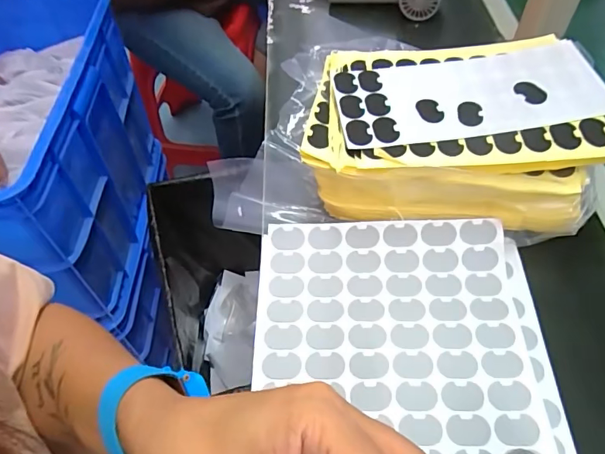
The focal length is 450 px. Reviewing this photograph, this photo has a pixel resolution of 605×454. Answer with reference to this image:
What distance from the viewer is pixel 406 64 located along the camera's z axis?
408 millimetres

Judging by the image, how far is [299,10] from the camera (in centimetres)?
66.5

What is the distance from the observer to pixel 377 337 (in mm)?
339

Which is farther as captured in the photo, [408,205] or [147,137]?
[147,137]

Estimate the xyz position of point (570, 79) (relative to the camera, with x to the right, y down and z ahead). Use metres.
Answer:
(0.229, -0.126, 0.373)

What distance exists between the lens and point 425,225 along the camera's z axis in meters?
0.378

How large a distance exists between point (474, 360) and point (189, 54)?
2.892 feet

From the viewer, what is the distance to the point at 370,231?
38.6cm

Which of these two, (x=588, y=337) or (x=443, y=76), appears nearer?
(x=588, y=337)

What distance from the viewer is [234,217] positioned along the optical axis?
401mm

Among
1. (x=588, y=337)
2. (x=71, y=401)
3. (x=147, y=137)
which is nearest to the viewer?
(x=71, y=401)

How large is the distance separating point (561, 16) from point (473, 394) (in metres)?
0.424

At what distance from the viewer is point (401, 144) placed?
0.347 metres

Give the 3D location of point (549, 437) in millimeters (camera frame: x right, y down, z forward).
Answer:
(165, 140, 289)

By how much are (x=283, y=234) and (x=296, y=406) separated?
9.08 inches

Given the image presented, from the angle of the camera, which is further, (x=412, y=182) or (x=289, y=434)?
(x=412, y=182)

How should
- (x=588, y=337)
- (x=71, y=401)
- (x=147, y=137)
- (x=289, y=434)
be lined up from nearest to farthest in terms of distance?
1. (x=289, y=434)
2. (x=71, y=401)
3. (x=588, y=337)
4. (x=147, y=137)

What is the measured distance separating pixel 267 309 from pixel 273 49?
390mm

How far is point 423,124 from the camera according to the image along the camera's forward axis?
14.03 inches

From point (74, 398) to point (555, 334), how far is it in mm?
343

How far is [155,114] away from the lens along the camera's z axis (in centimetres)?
134.3

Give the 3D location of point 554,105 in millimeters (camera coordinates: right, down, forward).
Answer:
(207, -100, 359)

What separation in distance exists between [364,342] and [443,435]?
0.082 meters
